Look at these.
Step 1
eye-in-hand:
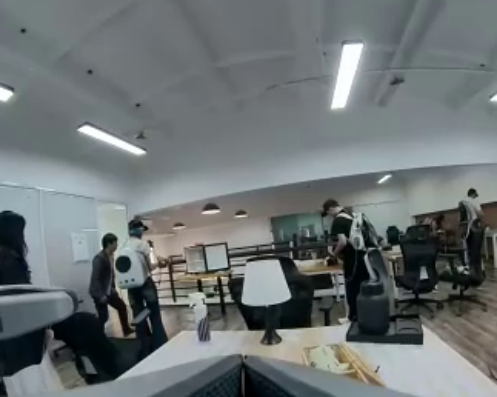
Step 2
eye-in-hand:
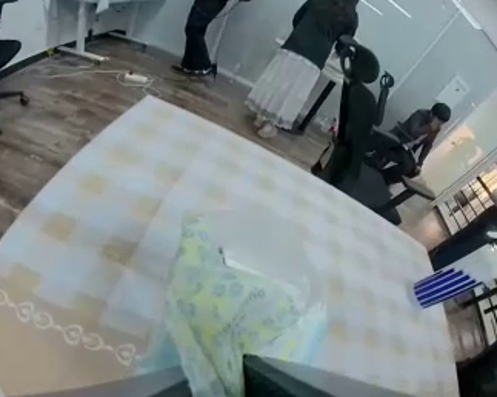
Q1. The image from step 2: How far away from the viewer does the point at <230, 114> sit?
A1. 7.4 ft

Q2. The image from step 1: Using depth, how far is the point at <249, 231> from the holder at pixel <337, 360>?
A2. 17.9 ft

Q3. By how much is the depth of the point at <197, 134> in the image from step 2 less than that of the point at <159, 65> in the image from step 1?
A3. 8.6 ft

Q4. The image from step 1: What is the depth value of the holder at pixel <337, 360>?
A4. 1.9 ft

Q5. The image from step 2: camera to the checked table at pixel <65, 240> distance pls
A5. 0.7 ft

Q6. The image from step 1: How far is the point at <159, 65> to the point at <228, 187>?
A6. 7.6 ft

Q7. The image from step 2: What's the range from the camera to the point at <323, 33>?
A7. 5.4 ft

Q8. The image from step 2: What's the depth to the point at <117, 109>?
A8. 5.4 ft

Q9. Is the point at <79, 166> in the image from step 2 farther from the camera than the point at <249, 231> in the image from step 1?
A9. no

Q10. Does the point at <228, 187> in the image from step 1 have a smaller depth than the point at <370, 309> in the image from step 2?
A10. no

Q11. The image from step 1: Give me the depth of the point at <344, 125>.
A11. 13.5 ft

